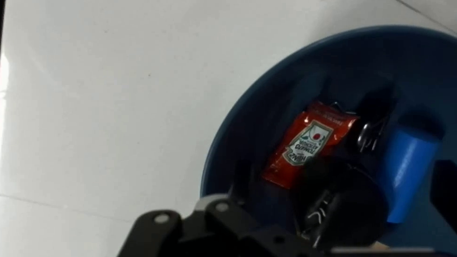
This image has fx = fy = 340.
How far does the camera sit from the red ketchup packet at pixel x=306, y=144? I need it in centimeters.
21.1 cm
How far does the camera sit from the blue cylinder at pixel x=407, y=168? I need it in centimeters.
20.9 cm
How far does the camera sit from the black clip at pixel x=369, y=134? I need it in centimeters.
21.1 cm
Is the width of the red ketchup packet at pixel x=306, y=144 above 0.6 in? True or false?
true
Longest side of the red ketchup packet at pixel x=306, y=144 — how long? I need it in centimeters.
6.4 cm
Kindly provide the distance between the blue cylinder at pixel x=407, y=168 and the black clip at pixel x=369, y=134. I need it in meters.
0.030 m
